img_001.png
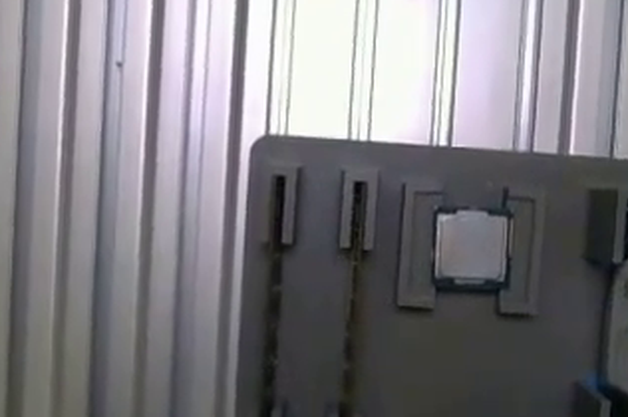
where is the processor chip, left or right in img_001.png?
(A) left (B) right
(B) right
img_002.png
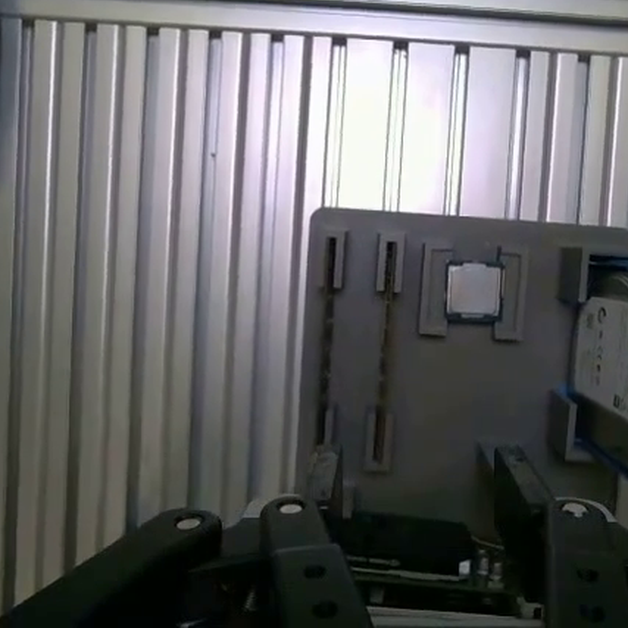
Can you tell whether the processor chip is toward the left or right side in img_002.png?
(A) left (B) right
(B) right
